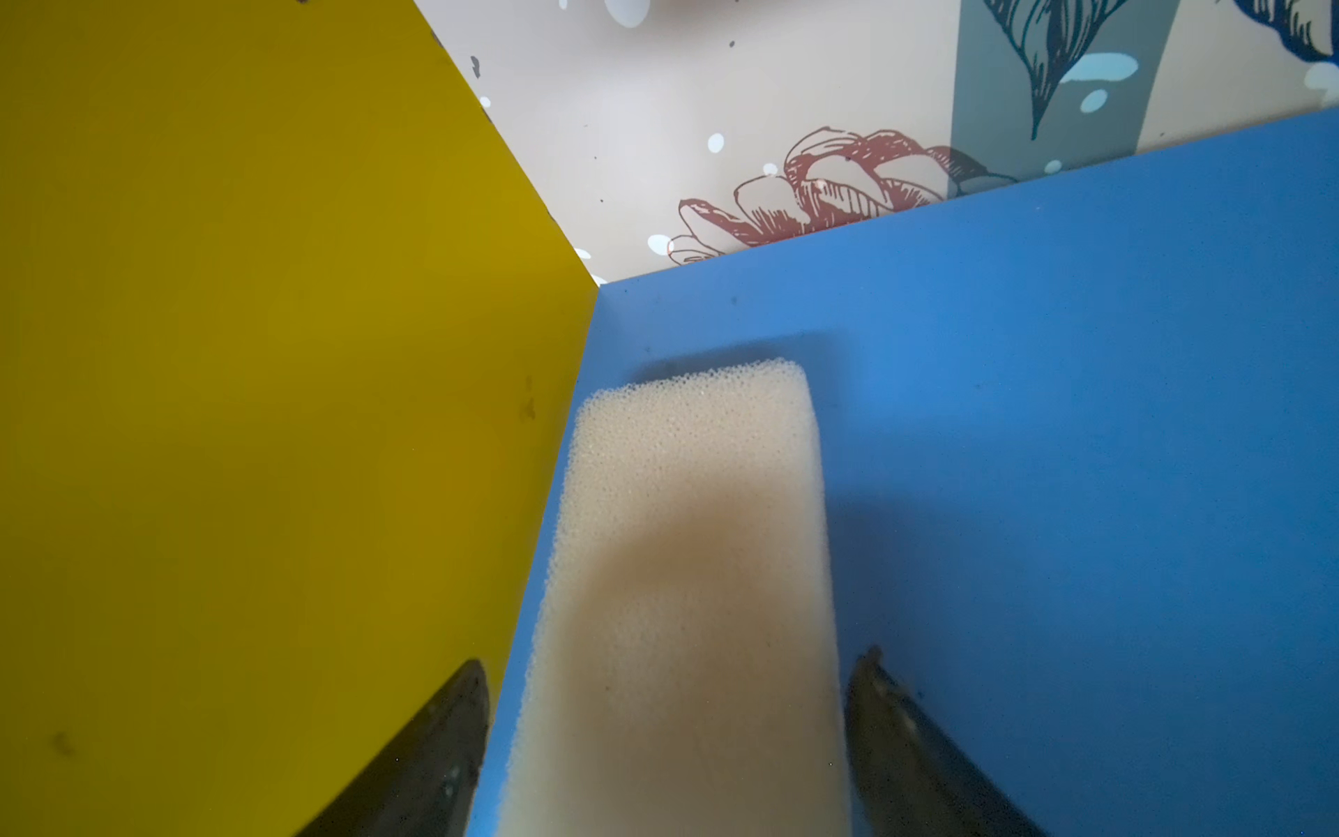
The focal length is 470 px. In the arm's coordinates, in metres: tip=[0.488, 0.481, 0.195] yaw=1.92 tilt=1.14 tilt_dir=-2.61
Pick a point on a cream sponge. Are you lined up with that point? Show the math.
Cream sponge: pixel (697, 543)
Where the gripper would land if lowered vertically: (674, 685)
Error right in the picture ≈ 0.007 m
Error up in the picture ≈ 0.028 m
Picture right, in the arm's axes = (cos(yaw), sin(yaw)) = (cos(1.92), sin(1.92)) = (-0.342, 0.940)
Picture up, in the arm's axes = (-sin(yaw), cos(yaw)) = (-0.940, -0.342)
Move = error right * picture right + error up * picture up = 0.007 * (-0.342, 0.940) + 0.028 * (-0.940, -0.342) = (-0.029, -0.003) m
Goal = tip + move = (0.488, 0.481) + (-0.029, -0.003) = (0.459, 0.478) m
Length of the move = sqrt((-0.029)^2 + (-0.003)^2) = 0.029 m
Lined up (within 0.02 m)? 0.029 >= 0.02, so no
